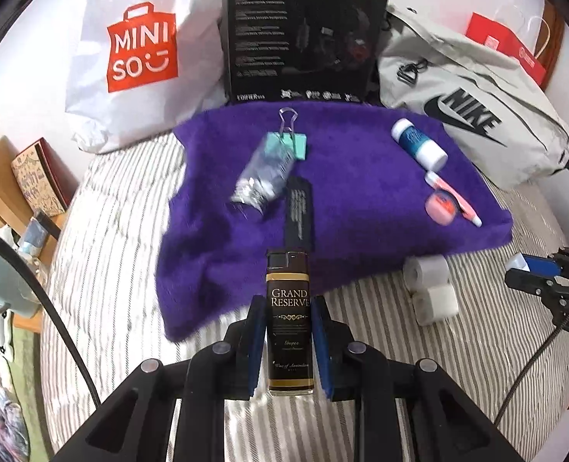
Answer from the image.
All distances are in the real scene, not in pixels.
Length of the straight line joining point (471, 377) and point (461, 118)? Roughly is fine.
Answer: Around 0.33 m
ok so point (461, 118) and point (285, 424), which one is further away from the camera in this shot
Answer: Point (461, 118)
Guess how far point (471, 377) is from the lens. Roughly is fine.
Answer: Around 0.13 m
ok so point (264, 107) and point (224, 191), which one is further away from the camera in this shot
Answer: Point (264, 107)
